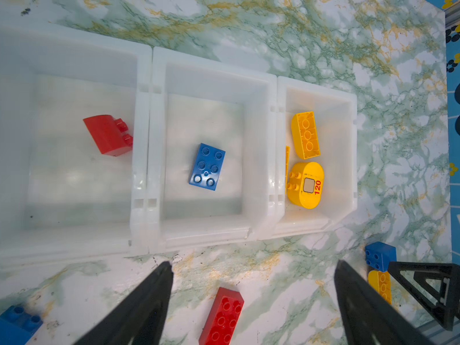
Q: Put a dot at the midpoint of the blue brick at (207, 169) and the rounded yellow lego at (304, 186): is the blue brick at (207, 169) to the dot's right or left?
A: left
Q: Along the camera's left-right direction, which way would the rounded yellow lego at (304, 186) have to move to get farther from the blue brick at (207, 169): right or left?
A: right
